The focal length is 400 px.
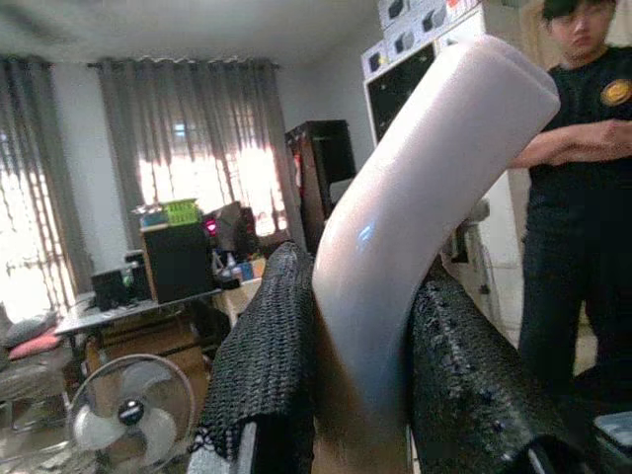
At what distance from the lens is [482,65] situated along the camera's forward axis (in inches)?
2.96

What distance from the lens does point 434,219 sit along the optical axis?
7.5cm

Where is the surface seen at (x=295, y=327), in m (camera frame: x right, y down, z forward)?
(-0.003, 0.016, 0.066)

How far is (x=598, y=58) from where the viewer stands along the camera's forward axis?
107.0 centimetres

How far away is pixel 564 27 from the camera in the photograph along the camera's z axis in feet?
3.41

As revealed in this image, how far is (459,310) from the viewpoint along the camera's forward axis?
68mm

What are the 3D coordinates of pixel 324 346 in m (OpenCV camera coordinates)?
(0.002, 0.021, 0.075)

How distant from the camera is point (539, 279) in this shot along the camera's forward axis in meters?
1.15

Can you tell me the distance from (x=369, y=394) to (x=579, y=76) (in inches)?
52.54

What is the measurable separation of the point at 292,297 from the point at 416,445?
0.108 ft

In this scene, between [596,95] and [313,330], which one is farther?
[596,95]

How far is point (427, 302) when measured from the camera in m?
0.07

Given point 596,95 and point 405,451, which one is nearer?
point 405,451

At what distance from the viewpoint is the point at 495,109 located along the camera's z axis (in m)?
0.07

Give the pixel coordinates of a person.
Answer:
(573, 197)

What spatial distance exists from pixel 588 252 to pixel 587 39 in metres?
0.57

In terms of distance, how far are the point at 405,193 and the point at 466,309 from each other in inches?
0.93

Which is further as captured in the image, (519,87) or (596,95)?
(596,95)
